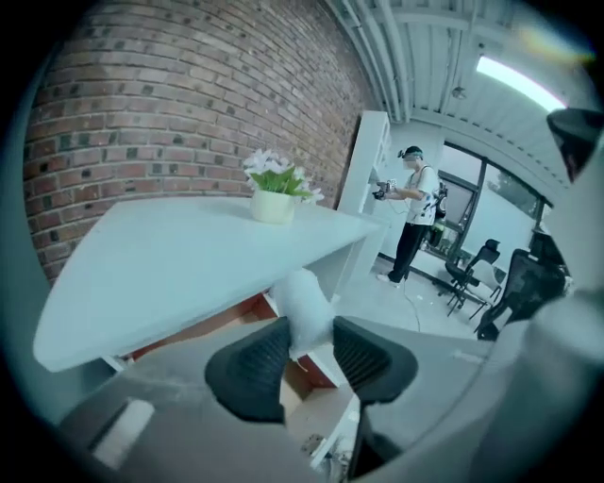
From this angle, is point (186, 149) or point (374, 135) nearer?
point (186, 149)

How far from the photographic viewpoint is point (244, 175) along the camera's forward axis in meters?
0.659

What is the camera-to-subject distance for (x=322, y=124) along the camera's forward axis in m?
0.899

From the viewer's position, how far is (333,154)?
117.9 centimetres

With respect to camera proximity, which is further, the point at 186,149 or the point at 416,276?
the point at 416,276

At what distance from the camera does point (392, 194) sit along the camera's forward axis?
50.86 inches

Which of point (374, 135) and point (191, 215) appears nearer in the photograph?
point (191, 215)

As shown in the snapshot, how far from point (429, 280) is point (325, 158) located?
254.1 centimetres

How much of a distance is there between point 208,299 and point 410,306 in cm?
176.2

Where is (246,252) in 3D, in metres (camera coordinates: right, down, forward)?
(-0.090, 0.014, 0.215)

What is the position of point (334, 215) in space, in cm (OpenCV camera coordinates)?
(17.7, -16.2, 80.5)

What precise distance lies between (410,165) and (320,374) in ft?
6.080

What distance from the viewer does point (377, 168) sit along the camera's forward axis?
1.401 m

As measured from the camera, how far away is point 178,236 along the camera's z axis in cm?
20.1

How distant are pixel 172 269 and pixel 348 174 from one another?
1.609 m

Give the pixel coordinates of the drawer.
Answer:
(308, 382)

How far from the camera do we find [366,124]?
1.168 m

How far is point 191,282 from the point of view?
0.128 meters
